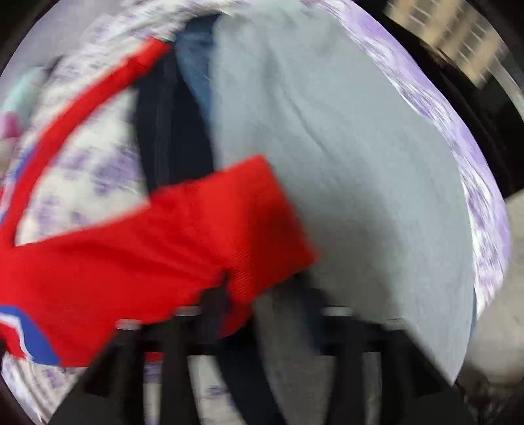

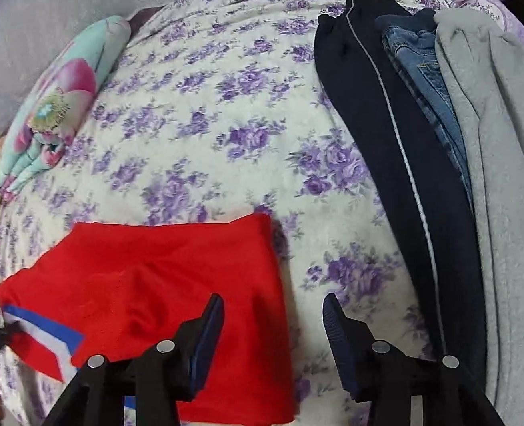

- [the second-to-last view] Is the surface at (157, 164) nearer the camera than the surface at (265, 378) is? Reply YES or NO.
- NO
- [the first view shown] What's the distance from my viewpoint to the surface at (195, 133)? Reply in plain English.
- The range from the camera to the surface at (195, 133) is 15.4 centimetres.
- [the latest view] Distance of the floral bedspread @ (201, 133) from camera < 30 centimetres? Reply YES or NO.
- YES
